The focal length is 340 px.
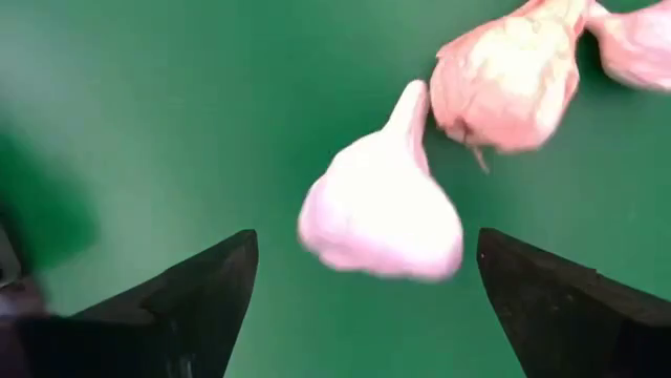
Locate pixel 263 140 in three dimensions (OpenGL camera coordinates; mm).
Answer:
(-33, 22, -155)

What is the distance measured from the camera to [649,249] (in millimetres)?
137

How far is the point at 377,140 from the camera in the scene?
0.398ft

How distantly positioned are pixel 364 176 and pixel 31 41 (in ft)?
0.592

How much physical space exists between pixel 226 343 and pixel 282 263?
0.264 feet

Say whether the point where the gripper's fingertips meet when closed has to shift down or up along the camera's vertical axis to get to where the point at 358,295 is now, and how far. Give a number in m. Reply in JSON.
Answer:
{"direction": "down", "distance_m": 0.033}

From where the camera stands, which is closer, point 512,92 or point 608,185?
point 512,92

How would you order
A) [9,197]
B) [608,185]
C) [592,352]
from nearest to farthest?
[592,352] < [608,185] < [9,197]

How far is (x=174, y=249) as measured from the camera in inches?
6.84

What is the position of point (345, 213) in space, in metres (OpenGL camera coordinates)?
(0.003, -0.008, -0.108)

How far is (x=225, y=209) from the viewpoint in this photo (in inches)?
6.48

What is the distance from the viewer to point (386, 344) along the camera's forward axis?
0.165m

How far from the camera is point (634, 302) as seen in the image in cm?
6.0

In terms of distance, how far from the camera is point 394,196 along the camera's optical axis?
0.106 metres

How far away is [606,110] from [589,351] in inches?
4.13

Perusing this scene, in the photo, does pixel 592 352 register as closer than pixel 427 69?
Yes

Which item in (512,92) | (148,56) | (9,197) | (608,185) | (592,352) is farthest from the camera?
(9,197)

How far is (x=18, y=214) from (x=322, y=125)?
0.180 metres

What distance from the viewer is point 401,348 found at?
164 mm

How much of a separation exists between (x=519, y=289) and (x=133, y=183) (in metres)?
0.174

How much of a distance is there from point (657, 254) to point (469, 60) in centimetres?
11.7

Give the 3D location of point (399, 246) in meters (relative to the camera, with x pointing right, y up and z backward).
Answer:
(0.019, -0.017, -0.101)

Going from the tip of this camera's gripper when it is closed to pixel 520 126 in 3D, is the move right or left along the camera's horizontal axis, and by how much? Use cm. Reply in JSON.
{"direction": "right", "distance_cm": 4.6}

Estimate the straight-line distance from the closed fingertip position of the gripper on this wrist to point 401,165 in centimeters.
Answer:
2.9

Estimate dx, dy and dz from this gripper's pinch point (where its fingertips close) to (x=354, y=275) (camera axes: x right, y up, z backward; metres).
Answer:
(-0.001, -0.023, -0.051)

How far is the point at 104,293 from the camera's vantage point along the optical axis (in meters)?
0.186
